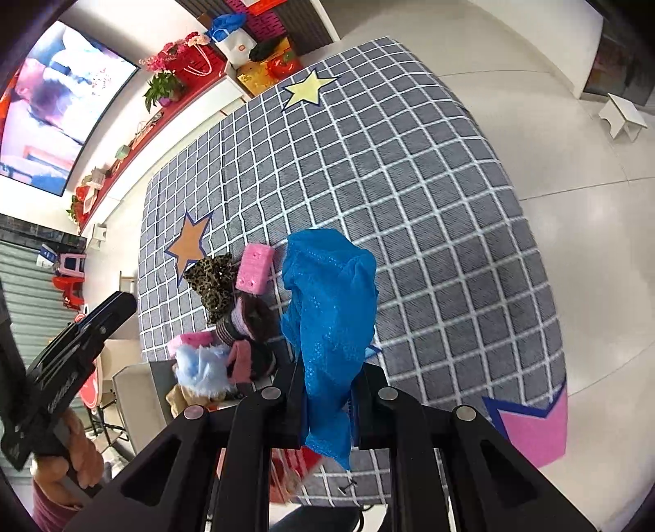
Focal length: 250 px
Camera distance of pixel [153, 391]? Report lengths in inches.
It's about 17.1 inches away.
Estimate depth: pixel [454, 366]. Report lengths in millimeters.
It's about 246 millimeters away.
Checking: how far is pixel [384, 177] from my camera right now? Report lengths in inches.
Close to 12.1 inches.
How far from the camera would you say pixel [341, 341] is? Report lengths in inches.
3.1 inches or so.
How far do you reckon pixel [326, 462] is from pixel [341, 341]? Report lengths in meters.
Looks like 0.306 meters.
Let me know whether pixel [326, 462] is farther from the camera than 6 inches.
Yes.
